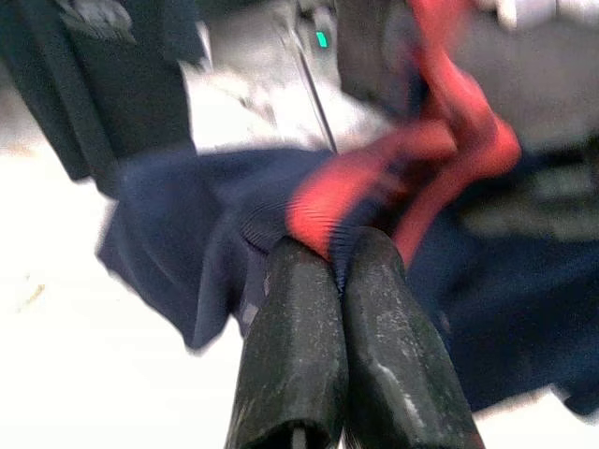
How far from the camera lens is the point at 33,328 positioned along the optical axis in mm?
834

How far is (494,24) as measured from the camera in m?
0.946

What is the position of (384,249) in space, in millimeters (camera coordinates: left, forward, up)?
(-16, 73, -5)

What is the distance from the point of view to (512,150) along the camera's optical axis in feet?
0.399

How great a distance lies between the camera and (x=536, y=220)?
0.441 ft

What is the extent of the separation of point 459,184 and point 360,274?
0.073 metres

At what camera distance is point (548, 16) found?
36.58 inches

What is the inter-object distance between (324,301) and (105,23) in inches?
27.83

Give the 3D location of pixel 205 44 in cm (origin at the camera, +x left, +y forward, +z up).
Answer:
(16.8, 64.8, 30.9)

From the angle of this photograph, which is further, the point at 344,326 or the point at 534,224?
the point at 534,224

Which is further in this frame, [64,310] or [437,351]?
[64,310]

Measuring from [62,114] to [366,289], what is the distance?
844 millimetres

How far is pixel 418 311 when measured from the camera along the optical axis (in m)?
0.063

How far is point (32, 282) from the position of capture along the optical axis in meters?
0.895

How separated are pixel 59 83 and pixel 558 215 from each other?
775 mm

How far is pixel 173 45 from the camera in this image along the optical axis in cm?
60.8

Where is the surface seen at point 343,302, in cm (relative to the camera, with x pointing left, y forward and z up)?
(-0.7, 6.6, -1.4)

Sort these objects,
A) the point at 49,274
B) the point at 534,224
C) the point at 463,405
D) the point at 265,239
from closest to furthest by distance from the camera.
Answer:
1. the point at 463,405
2. the point at 265,239
3. the point at 534,224
4. the point at 49,274

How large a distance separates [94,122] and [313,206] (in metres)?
0.782

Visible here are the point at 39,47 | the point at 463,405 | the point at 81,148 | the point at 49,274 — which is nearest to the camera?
the point at 463,405

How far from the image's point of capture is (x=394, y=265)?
0.071m

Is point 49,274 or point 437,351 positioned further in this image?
point 49,274

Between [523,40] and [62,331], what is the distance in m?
1.301
